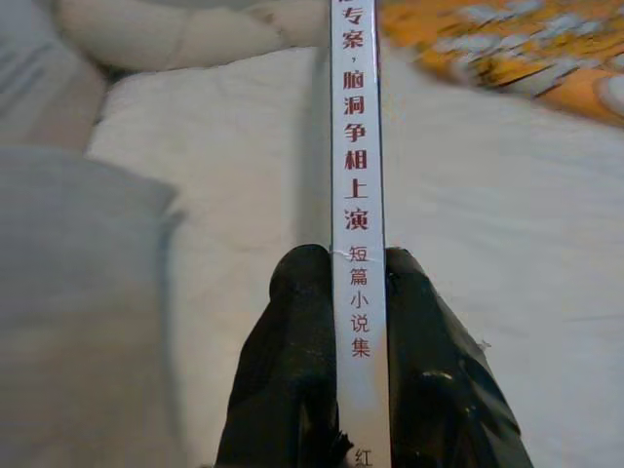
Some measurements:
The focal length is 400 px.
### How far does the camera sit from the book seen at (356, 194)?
81 millimetres

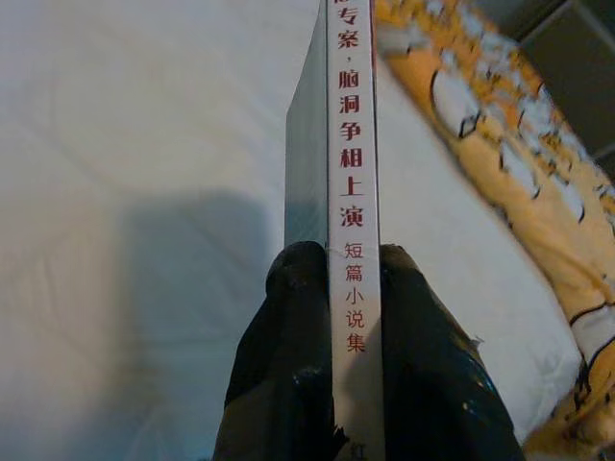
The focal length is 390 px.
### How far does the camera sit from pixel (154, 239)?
274 millimetres

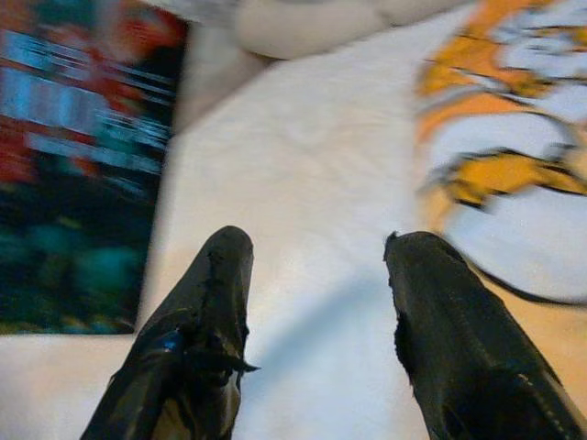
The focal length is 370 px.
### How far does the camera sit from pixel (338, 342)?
315 millimetres

